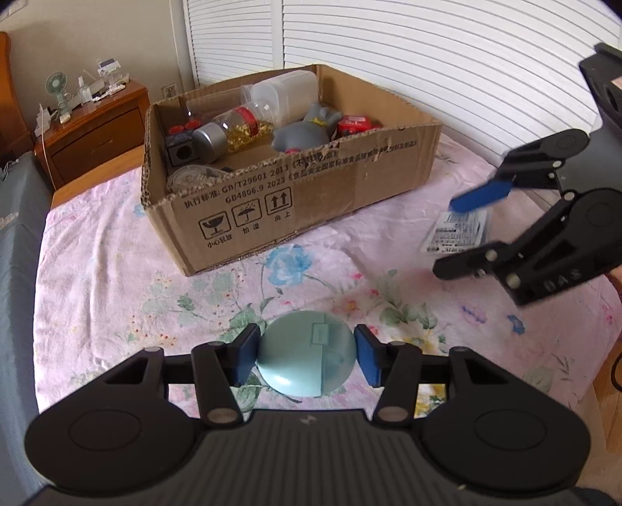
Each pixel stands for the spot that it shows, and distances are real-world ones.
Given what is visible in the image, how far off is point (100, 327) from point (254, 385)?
0.455ft

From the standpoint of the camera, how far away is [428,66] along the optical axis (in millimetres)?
415

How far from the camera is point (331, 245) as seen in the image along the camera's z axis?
0.235 metres

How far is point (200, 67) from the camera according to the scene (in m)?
1.081

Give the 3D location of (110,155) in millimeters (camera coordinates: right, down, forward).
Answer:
(-737, -396, 850)

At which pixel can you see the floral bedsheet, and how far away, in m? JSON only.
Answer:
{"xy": [117, 273], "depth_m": 0.221}

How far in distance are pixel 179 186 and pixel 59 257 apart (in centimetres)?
17.2

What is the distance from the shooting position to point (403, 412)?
2.38 inches

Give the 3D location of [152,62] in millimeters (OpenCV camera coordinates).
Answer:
(-745, -957, 1002)

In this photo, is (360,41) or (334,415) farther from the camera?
(360,41)

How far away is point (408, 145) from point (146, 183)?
206 millimetres

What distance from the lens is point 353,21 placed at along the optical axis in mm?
453

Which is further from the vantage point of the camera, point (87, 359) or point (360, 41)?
point (360, 41)

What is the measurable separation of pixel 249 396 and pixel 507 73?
21.74 inches

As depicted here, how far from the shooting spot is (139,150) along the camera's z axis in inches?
13.88

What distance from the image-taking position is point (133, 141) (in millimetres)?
885

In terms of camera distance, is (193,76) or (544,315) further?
(193,76)

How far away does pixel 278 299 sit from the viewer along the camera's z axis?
207 mm

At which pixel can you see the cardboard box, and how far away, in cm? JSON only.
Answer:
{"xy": [296, 195], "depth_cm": 20.7}
